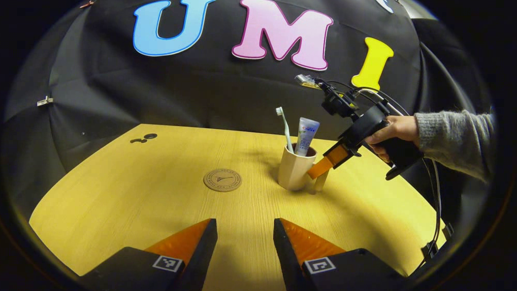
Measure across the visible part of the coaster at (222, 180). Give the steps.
Real size ≈ 9.3 cm
Edge pixels: (203, 180), (242, 180)
Size in pixels = 242 − 203 = 39 px
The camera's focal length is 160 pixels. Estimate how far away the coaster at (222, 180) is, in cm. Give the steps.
Depth = focal length × real size / size in pixels = 160 × 9.3 / 39 = 38.2 cm
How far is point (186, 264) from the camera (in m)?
0.07
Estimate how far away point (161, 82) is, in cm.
54.0
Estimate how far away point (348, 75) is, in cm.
51.5
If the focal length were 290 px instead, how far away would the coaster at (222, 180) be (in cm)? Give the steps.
Depth = focal length × real size / size in pixels = 290 × 9.3 / 39 = 69.2 cm
